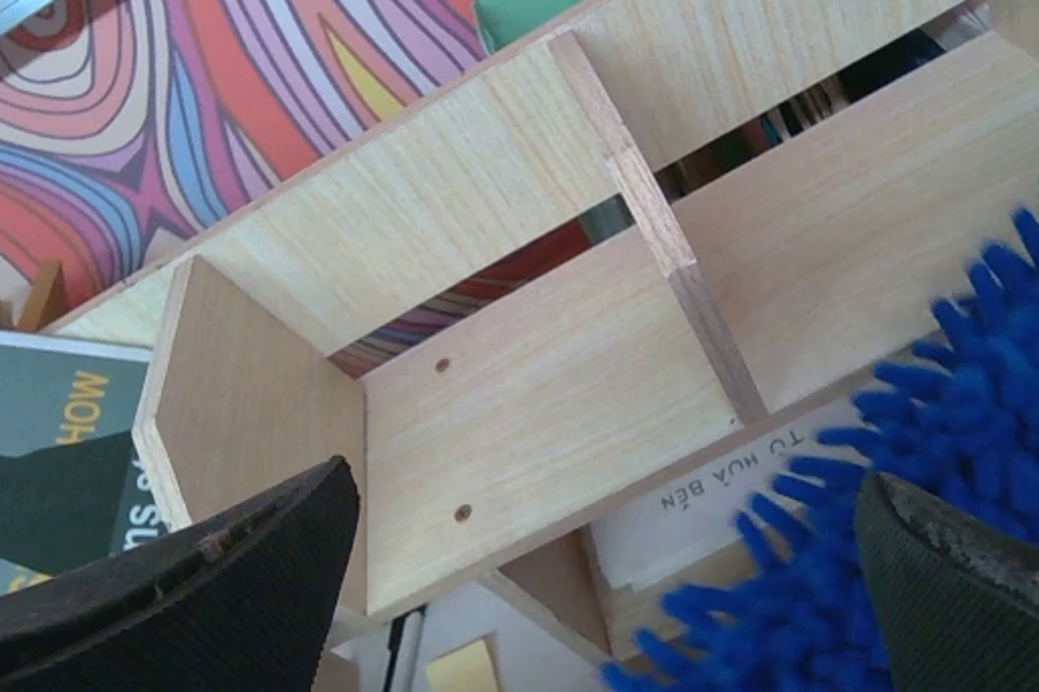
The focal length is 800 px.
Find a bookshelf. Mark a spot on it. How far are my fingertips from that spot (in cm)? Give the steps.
Where the fingertips would meet: pixel (604, 485), depth ≈ 14.9 cm
Bookshelf: pixel (567, 398), depth ≈ 36.0 cm
Forward = object depth − fingertip depth = 36.0 − 14.9 = 21.1 cm
Right of the fingertips ≈ -1.9 cm
Down from the fingertips ≈ -1.4 cm
Straight-line distance = √(forward² + right² + down²) = √(21.1² + (-1.9)² + (-1.4)²) = 21.2 cm
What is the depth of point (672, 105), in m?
0.36
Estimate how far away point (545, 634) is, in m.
0.59
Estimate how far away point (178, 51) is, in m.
0.62
